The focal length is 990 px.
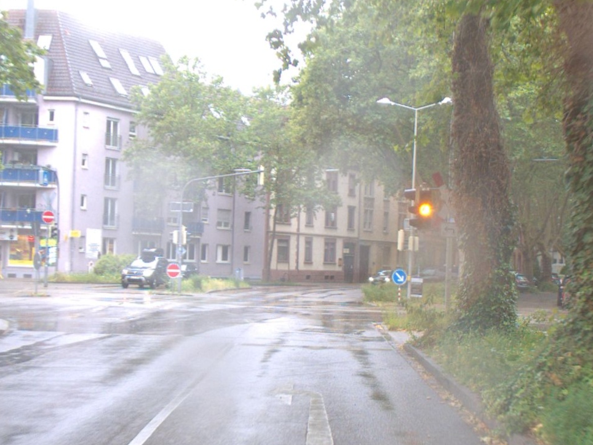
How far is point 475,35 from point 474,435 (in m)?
9.04

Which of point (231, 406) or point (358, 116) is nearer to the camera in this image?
point (231, 406)

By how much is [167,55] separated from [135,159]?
7.76 m

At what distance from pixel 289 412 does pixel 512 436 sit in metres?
2.55

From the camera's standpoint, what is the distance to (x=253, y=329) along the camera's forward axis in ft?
73.2

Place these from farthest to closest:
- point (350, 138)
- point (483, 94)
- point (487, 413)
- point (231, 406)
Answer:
point (350, 138) → point (483, 94) → point (231, 406) → point (487, 413)

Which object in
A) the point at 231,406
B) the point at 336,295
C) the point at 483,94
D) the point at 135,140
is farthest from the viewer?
the point at 135,140

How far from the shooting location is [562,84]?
9.82 meters

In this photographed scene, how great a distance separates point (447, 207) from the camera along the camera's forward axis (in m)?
21.9

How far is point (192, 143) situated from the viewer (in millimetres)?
66221

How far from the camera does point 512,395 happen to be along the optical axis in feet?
31.3

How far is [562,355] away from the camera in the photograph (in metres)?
9.48

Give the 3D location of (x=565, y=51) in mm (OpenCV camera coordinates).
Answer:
(2606, -1582, 9796)

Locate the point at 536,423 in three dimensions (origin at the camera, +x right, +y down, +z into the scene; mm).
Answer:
(2102, 1678, 8704)

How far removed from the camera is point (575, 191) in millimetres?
9956

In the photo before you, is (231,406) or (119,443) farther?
(231,406)

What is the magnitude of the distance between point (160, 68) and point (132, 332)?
2936 centimetres

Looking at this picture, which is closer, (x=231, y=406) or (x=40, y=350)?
(x=231, y=406)

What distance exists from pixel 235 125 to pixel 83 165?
11.1 metres

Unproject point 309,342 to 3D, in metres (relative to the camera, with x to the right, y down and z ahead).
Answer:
(0.26, 2.26, 19.61)

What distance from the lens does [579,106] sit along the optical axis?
9.68 m

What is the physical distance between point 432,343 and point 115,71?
61125mm

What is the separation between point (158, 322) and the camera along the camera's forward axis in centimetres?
4471
